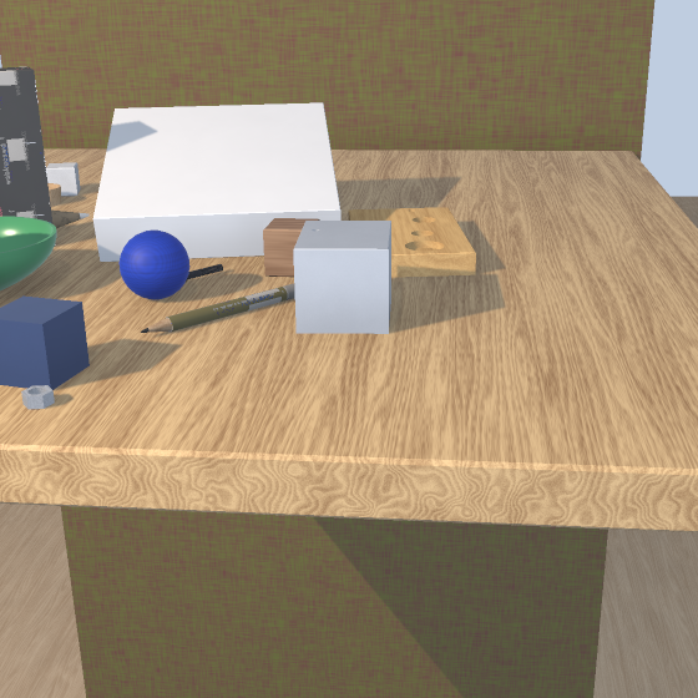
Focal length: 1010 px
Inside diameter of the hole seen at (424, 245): 1.0 inches
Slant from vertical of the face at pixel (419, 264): 0 deg
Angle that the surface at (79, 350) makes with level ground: 90 deg
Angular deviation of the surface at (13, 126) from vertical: 0 deg
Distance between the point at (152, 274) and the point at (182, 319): 1.9 inches
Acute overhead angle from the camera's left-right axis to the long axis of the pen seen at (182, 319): 41 deg
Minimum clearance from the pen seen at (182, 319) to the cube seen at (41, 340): 1.7 inches
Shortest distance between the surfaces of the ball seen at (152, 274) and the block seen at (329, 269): 2.9 inches
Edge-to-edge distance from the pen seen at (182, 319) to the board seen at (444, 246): 2.1 inches
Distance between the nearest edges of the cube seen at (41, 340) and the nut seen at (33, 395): 0.3 inches
